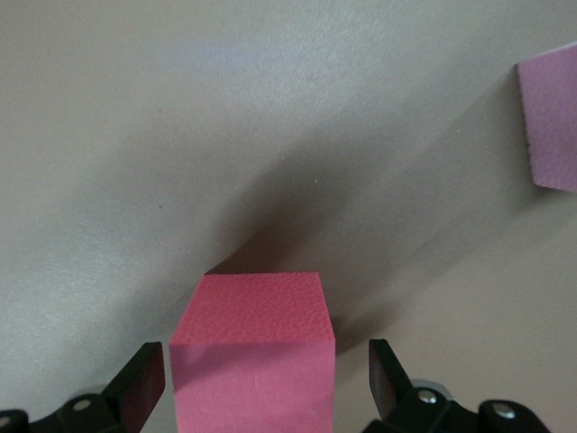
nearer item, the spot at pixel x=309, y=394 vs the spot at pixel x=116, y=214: the spot at pixel x=309, y=394
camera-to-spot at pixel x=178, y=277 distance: 177 mm
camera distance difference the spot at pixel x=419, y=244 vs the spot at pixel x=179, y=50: 27 mm
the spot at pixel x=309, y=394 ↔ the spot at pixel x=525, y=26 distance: 179 mm
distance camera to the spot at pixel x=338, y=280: 181 mm
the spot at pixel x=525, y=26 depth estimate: 153 mm
